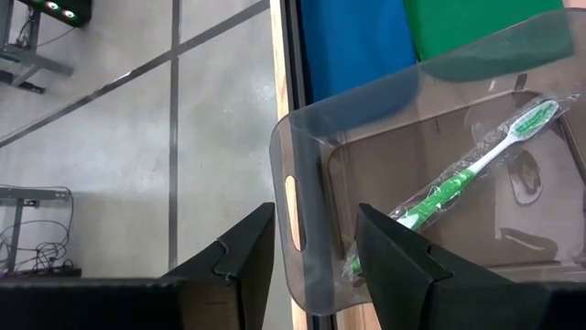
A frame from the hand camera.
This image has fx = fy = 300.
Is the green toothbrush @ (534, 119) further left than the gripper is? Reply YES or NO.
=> NO
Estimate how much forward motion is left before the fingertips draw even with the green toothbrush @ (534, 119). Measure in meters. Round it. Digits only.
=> 0.10
